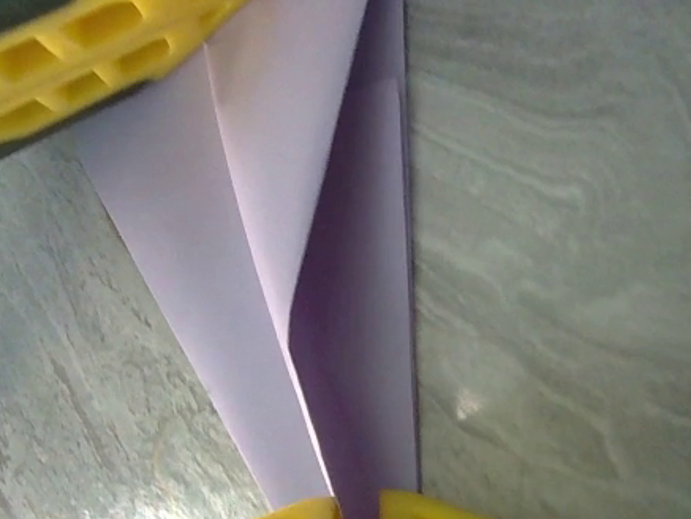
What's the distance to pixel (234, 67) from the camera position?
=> Looks like 10.9 cm.
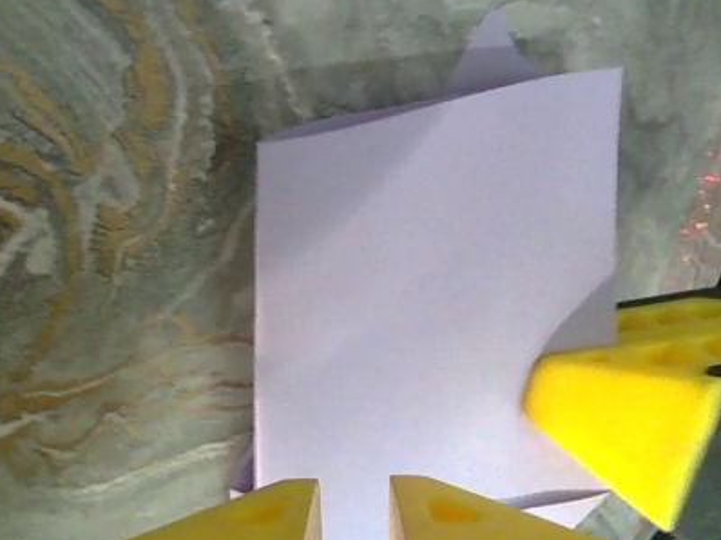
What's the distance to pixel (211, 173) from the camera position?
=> Looks like 9.5 cm.
